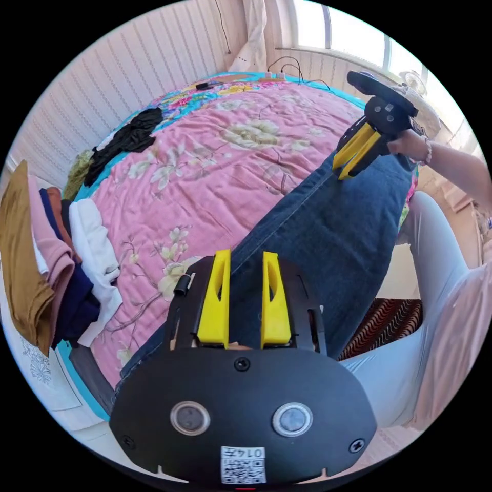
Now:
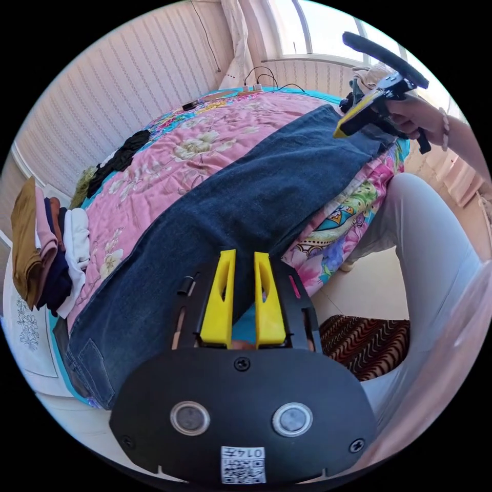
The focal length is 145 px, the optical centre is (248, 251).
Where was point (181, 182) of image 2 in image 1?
[264, 177]
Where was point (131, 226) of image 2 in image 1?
[206, 225]
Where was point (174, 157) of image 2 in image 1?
[228, 142]
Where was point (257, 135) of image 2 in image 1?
[324, 140]
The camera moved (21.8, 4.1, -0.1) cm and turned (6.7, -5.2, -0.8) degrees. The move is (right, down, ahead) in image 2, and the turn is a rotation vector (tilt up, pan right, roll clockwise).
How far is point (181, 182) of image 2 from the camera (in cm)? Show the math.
In image 1: (264, 177)
Lens distortion: too large to triangulate
Depth by eye: about 29.4 cm
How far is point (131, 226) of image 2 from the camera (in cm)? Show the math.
In image 1: (206, 225)
Lens distortion: too large to triangulate
Depth by eye: about 27.1 cm
